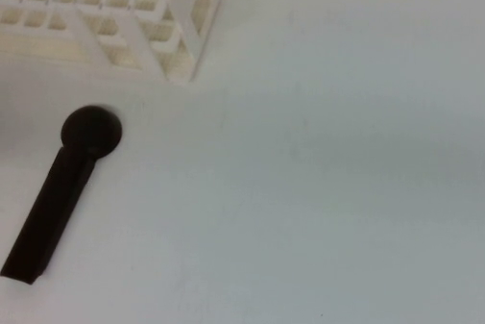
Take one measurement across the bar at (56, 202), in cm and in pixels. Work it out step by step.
Real size ≈ 14.2 cm
Edges: (18, 279), (104, 108)
Size in the image = √((104 − 18)² + (279 − 108)²) = 191 px
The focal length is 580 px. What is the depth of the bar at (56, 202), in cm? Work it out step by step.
Depth = focal length × real size / size in the image = 580 × 14.2 / 191 = 43.1 cm
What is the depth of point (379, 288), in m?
0.391
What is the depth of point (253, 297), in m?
0.398
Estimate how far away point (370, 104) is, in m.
0.451
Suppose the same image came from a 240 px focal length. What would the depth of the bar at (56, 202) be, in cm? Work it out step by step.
Depth = focal length × real size / size in the image = 240 × 14.2 / 191 = 17.8 cm
